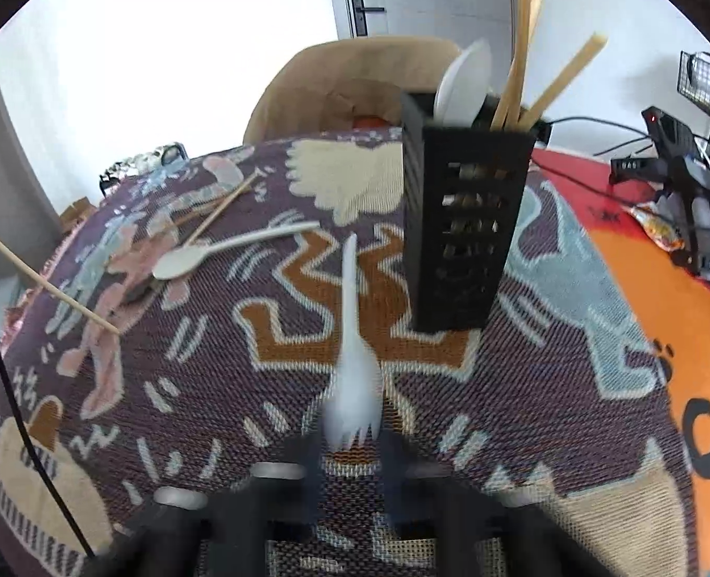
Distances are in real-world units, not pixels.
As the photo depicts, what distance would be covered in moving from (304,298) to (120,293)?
19.4 cm

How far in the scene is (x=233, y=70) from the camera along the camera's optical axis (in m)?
1.311

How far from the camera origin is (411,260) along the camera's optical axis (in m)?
0.185

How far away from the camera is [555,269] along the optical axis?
0.691 ft

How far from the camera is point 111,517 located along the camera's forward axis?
0.361 feet

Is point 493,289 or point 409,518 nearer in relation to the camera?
point 409,518

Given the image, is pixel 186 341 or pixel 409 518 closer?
pixel 409 518

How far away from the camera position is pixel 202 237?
0.951 ft

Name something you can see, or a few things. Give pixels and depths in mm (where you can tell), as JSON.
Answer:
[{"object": "orange mat", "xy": [697, 359]}, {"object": "black slotted utensil holder", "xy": [468, 229], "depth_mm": 135}, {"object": "white plastic fork", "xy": [353, 365], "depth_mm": 170}, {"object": "white spoon", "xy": [183, 262], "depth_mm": 250}]

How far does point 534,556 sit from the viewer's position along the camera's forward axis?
0.126 feet

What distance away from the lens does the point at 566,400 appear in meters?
0.142

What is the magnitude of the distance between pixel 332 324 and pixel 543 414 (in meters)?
0.134

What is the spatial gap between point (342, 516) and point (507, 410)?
98 mm

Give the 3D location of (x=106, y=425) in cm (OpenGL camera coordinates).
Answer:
(-16.9, -8.6, -15.4)

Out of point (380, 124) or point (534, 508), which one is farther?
point (380, 124)

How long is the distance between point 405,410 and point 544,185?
0.956ft

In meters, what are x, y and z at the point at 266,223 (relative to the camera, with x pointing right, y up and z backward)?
(-0.082, 0.062, -0.289)

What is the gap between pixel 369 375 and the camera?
0.547 ft
